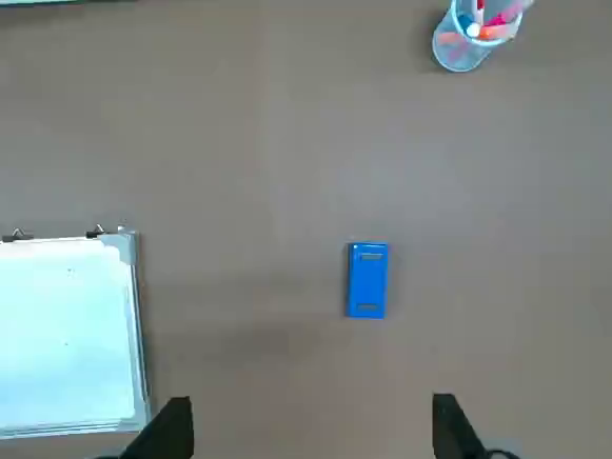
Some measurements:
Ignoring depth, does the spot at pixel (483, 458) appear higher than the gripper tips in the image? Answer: No
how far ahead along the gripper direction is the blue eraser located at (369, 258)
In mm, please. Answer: 424 mm
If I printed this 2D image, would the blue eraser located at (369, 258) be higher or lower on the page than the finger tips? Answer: Higher
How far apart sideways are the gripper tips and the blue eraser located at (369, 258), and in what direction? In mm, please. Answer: Right by 50 mm
